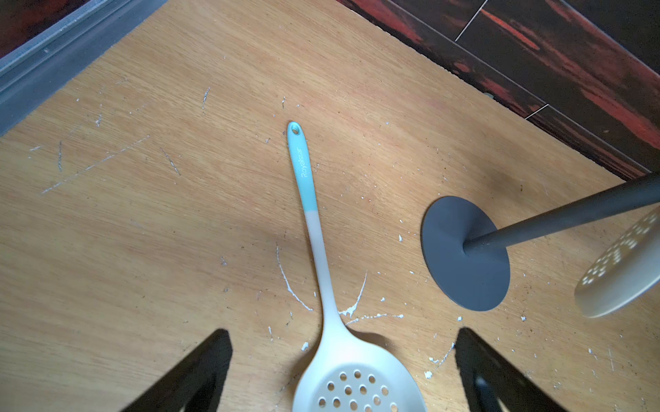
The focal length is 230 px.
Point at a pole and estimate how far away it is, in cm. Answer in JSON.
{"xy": [578, 216], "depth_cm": 19.2}
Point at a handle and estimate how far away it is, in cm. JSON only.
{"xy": [299, 152], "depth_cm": 25.7}
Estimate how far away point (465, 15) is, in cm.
37.4
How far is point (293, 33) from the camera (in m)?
0.34
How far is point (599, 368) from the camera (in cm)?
30.6
